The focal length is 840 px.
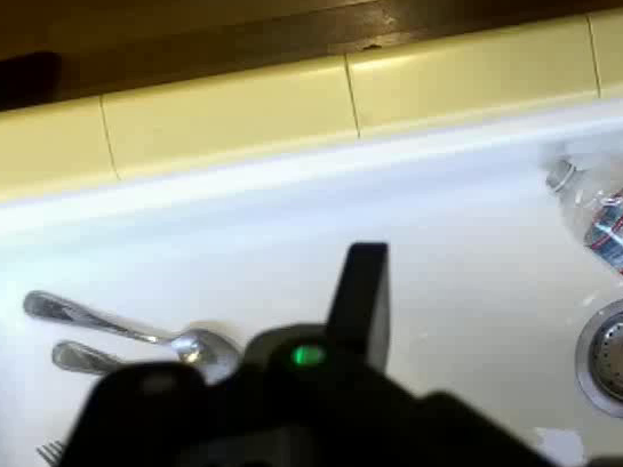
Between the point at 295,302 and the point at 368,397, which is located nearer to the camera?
the point at 368,397

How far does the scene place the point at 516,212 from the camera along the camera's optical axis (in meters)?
0.673

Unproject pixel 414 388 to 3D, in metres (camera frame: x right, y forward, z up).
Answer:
(0.089, 0.719, -0.133)

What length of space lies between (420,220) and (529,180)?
0.096 metres

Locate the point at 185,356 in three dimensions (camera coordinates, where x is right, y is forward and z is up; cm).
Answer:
(-10.3, 74.5, -10.4)

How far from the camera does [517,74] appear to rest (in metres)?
0.526

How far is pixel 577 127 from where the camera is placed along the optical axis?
54.6 cm

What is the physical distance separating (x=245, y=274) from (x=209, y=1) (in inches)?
31.42

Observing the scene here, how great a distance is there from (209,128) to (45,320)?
0.309 metres

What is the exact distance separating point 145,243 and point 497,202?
294 millimetres

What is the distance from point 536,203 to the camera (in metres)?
0.667

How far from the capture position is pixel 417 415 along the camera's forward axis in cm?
9.6

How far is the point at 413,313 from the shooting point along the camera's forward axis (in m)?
0.706

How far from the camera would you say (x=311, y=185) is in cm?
68.8

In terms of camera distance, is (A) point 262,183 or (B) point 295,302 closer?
(A) point 262,183

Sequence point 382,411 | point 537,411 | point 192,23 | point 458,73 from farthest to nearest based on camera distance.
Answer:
point 192,23
point 537,411
point 458,73
point 382,411

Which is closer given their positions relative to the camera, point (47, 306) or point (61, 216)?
point (61, 216)

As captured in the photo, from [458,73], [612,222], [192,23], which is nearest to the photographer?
[458,73]

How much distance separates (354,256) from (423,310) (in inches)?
22.24

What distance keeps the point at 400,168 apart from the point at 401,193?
22mm

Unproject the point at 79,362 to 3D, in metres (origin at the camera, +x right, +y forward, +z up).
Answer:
(-0.193, 0.766, -0.109)

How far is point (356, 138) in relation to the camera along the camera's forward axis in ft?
1.781

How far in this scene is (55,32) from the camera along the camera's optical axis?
1450 millimetres
